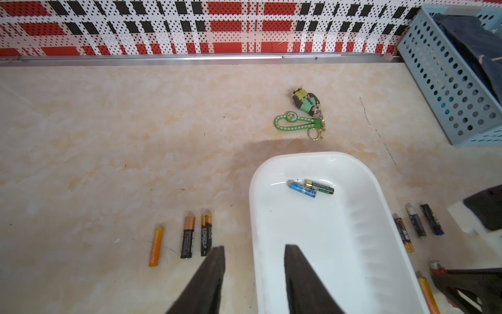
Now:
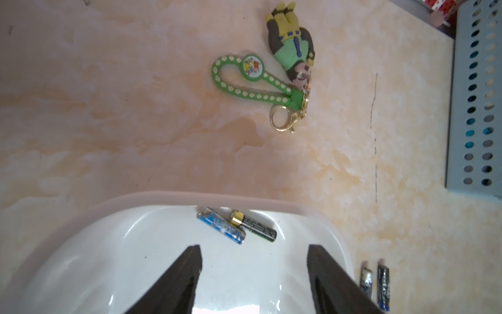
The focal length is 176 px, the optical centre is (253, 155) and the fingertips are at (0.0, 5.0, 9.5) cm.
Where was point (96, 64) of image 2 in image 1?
[231, 136]
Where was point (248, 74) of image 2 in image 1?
[291, 120]
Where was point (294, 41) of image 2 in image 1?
[307, 99]
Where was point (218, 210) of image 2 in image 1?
[298, 182]
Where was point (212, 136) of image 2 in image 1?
[283, 151]
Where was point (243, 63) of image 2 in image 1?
[287, 116]
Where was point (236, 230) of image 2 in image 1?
[310, 189]
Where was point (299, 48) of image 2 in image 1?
[310, 101]
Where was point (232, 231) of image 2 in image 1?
[308, 190]
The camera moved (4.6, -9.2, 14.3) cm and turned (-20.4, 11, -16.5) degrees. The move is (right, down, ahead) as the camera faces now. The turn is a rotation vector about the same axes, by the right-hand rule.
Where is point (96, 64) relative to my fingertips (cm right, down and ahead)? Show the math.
Same point in image 1: (231, 136)
Lens distortion: small
With the camera's turn undone = (231, 136) rotated by (20.4, -11, 16.5) degrees = (208, 53)
Shift in x = 208 - 96 = 112 px
Pixels from centre = 208 - 253 = -45 px
Depth = (focal length * move right - pixels from centre * move ahead) / shift = (176 * 4.6 - (-45) * 14.3) / 112 = (809.6 - (-643.5)) / 112 = 1453.1 / 112 = 13.0 cm
Right of the camera: about -11.6 cm
Down from the camera: about -6.2 cm
From the fingertips = (right, down, depth) - fingertips = (-11.6, -6.2, 13.0) - (0.0, 5.0, 9.5) = (-11.6, -11.2, 3.5) cm
If I closed now, would that point be between the fingertips? no
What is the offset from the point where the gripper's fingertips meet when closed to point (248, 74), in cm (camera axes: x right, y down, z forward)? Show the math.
Same point in image 1: (291, 120)
Lens distortion: small
With the camera's turn undone = (291, 120) rotated by (20.4, -11, 16.5) degrees = (278, 59)
Shift in x = 278 - 248 = 30 px
Pixels from centre = 278 - 253 = 25 px
Depth = (focal length * move right - pixels from centre * move ahead) / shift = (176 * 4.6 - 25 * 14.3) / 30 = (809.6 - 357.5) / 30 = 452.1 / 30 = 15.1 cm
Right of the camera: about -0.4 cm
Down from the camera: about -6.5 cm
From the fingertips = (right, down, depth) - fingertips = (-0.4, -6.5, 15.1) - (0.0, 5.0, 9.5) = (-0.4, -11.5, 5.6) cm
If I closed now, would that point be between the fingertips? no
